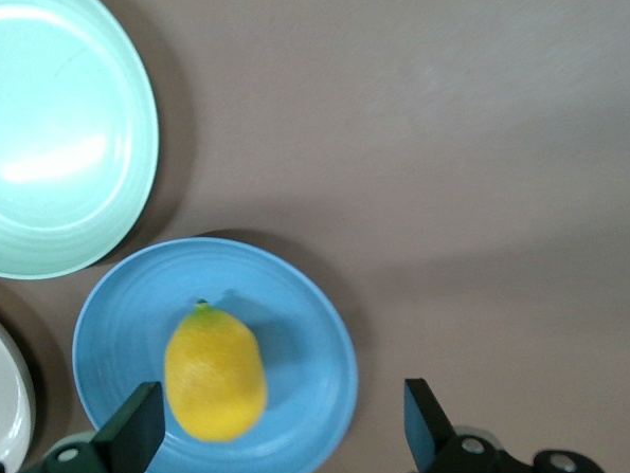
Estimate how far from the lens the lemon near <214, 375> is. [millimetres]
234 millimetres

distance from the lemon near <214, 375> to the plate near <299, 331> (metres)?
0.065 metres

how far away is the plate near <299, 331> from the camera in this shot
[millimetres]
276 millimetres

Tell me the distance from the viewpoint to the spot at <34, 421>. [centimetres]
29.9 centimetres

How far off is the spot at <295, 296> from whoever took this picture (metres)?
0.267 metres

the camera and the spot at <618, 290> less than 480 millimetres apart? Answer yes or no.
Yes

